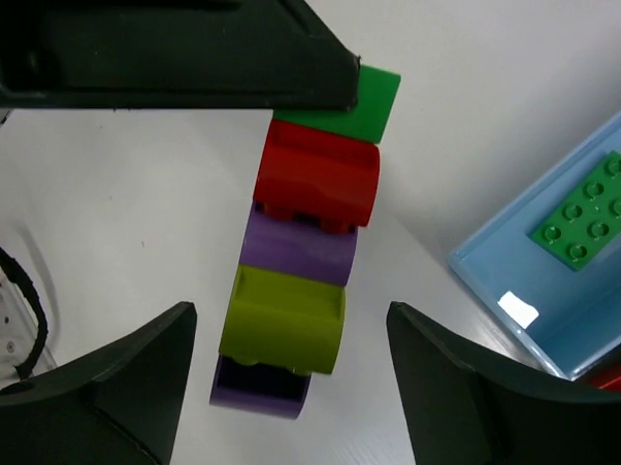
To center on the flat green lego at column 580, row 211, the arm must translate right.
The axial distance from the jaws to the flat green lego at column 580, row 211 is 3.3 inches.
